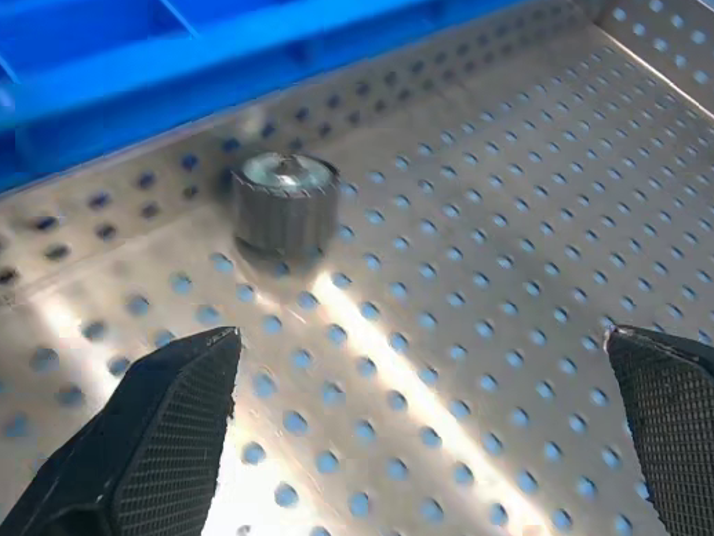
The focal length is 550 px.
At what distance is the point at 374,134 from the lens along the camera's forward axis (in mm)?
258

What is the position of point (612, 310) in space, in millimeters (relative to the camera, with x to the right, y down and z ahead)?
(112, 19, 236)

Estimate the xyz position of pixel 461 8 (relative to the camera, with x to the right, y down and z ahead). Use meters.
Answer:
(0.051, -0.126, 0.267)

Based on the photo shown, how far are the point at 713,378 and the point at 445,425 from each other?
125 mm

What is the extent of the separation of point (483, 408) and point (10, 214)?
16.4cm

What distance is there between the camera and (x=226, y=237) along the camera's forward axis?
8.28 inches

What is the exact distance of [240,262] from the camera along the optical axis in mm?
207

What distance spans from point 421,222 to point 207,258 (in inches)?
3.64

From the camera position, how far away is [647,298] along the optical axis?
0.802 feet

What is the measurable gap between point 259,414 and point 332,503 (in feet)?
0.12

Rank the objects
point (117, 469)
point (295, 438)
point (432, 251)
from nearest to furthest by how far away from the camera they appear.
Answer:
point (117, 469)
point (295, 438)
point (432, 251)

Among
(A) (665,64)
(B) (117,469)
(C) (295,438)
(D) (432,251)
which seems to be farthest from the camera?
(A) (665,64)

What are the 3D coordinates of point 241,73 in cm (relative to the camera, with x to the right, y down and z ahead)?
(-4.5, -7.6, 21.6)

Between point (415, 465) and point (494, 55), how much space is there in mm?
219

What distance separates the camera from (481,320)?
8.57 inches

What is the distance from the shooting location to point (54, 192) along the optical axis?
0.518 feet

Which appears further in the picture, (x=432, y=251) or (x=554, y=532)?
(x=432, y=251)

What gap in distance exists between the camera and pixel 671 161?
0.30 m

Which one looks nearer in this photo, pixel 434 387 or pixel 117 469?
pixel 117 469

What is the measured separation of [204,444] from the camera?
0.08 m

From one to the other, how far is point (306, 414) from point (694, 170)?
26.0 cm

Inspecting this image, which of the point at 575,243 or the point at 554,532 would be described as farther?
the point at 575,243

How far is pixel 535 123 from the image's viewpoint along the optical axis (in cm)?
29.3
